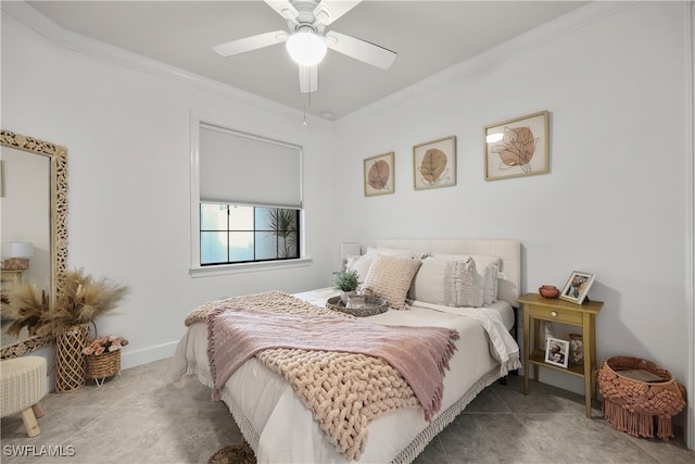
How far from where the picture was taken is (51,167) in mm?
2246

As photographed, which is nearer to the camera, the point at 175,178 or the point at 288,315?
the point at 288,315

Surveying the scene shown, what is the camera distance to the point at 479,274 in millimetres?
2357

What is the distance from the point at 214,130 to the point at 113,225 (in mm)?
1346

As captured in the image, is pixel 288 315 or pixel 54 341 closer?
pixel 288 315

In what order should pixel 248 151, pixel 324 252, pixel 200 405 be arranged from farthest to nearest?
pixel 324 252 → pixel 248 151 → pixel 200 405

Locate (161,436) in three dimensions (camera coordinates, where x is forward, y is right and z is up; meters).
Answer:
(1.73, -1.09, -1.19)

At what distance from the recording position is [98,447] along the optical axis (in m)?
1.64

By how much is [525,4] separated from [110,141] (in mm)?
3394

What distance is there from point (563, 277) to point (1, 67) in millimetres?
4264

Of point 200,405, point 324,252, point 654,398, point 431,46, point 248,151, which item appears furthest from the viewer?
point 324,252

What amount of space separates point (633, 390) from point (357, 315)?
1.61 meters

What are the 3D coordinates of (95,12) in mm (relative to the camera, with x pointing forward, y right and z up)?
(2100, -1788, 1554)

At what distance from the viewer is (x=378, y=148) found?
3.63 m

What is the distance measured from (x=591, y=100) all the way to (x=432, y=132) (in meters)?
1.29

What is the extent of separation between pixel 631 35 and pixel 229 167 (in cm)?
353

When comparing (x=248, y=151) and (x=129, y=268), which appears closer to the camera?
(x=129, y=268)

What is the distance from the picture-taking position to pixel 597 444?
1.65m

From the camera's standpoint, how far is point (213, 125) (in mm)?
3166

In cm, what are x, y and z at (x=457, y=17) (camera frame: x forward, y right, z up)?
(215, 80, 155)

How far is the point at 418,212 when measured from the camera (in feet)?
10.6

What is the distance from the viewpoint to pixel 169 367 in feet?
8.63

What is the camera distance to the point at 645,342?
1917 millimetres
